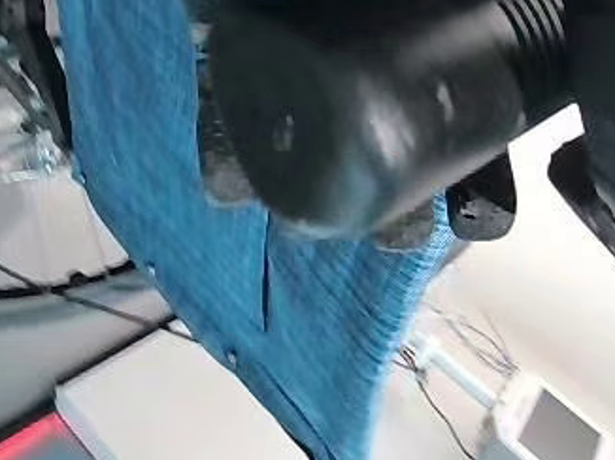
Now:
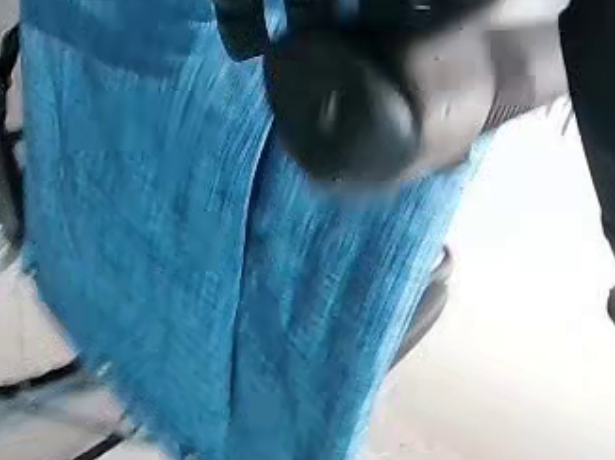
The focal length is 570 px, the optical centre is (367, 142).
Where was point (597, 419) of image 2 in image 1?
out of view
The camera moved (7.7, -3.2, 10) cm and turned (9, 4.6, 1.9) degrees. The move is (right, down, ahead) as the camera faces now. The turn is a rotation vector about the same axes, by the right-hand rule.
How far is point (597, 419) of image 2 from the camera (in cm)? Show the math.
Match in image 1: out of view, so can't triangulate
Depth: about 139.7 cm
